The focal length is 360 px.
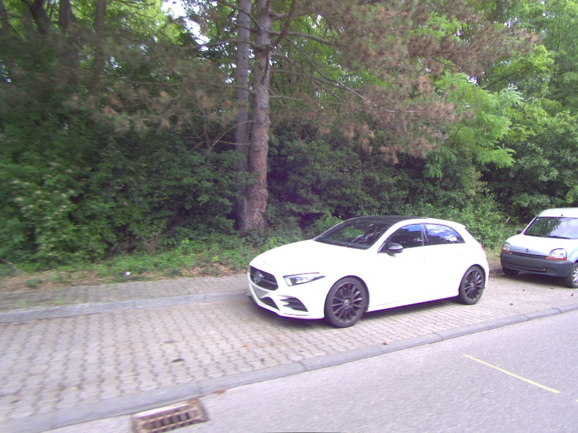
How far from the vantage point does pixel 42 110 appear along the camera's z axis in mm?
8192

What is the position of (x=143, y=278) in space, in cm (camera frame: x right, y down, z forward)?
(-259, 107, 649)

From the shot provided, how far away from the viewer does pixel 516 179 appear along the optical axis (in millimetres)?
14378

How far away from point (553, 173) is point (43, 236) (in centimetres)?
1600

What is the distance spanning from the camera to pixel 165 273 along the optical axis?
6.76 meters

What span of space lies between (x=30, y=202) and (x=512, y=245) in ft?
32.9

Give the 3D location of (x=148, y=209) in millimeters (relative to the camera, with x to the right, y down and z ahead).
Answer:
(-3219, -159, 8380)

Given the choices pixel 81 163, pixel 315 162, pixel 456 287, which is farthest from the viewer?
pixel 315 162

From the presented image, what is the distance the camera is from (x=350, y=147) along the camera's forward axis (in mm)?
12188

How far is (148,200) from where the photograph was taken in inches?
314

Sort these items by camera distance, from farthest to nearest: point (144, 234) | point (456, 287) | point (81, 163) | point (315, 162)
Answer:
point (315, 162), point (144, 234), point (81, 163), point (456, 287)

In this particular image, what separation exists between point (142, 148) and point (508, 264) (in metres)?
9.02

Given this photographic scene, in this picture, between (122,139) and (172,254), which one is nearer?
(172,254)

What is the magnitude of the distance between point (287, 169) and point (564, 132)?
10685mm

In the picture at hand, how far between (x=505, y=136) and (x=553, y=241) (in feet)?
19.9

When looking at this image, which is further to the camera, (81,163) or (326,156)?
(326,156)

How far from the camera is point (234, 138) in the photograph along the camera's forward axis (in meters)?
9.44

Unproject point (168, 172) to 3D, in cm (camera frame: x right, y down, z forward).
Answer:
(-273, -96, 828)

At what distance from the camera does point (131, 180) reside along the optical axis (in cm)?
752

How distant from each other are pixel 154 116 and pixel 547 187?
50.5 feet

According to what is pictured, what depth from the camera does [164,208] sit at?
8305 millimetres

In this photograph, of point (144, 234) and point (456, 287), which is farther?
point (144, 234)

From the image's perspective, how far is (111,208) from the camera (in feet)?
24.6
